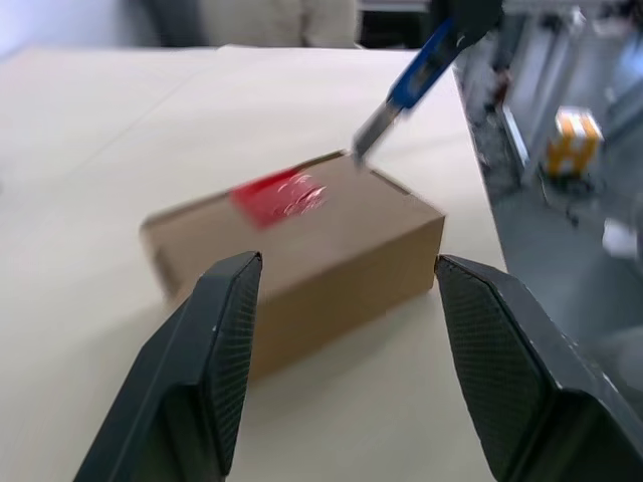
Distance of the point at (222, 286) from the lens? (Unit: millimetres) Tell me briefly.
Around 74 millimeters.
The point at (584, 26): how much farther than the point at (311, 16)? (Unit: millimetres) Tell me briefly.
By about 204 millimeters.
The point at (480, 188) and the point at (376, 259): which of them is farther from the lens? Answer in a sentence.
The point at (480, 188) is the farther one.
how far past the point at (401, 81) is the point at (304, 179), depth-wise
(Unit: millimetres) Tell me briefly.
Roughly 41 millimeters farther from the camera.
